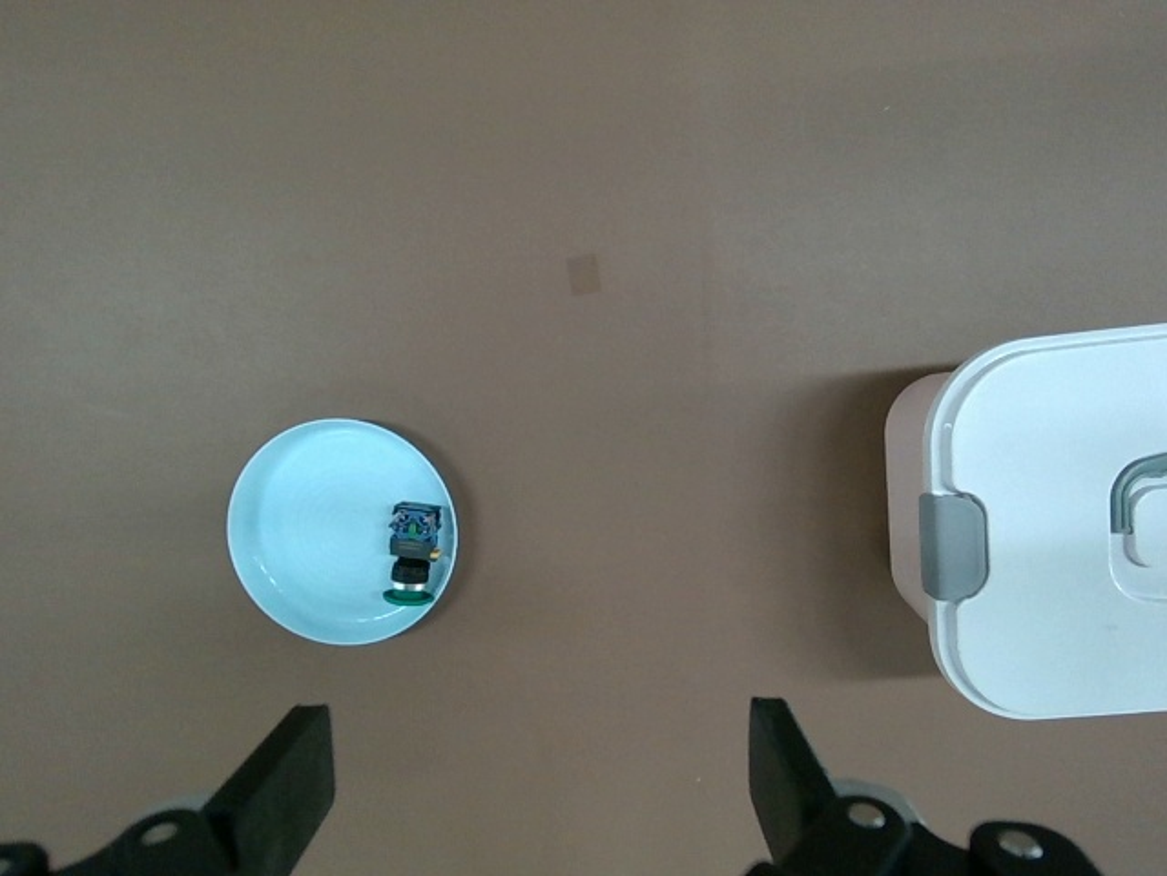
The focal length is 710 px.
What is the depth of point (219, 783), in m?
0.608
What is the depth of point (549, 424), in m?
0.570
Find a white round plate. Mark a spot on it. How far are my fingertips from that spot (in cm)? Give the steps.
Where the fingertips would meet: pixel (544, 713), depth ≈ 16.4 cm
White round plate: pixel (314, 497), depth ≈ 57.8 cm
Forward = object depth - fingertip depth = 57.8 - 16.4 = 41.4 cm
Right of the fingertips ≈ -21.5 cm
Down from the fingertips ≈ -2.0 cm
Total distance = √(forward² + right² + down²) = √(41.4² + (-21.5)² + (-2.0)²) = 46.7 cm
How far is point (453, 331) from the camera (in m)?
0.563
